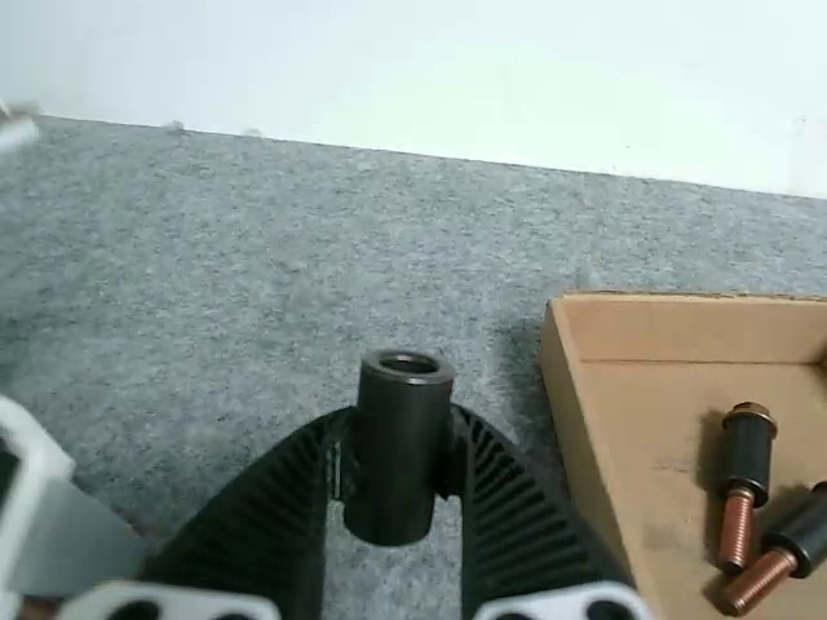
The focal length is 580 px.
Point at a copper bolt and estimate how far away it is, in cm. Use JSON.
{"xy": [737, 528], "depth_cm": 20.9}
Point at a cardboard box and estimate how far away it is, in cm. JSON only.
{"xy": [644, 371], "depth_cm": 27.8}
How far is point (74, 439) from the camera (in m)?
0.234
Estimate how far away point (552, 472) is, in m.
0.235
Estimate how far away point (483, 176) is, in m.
0.425
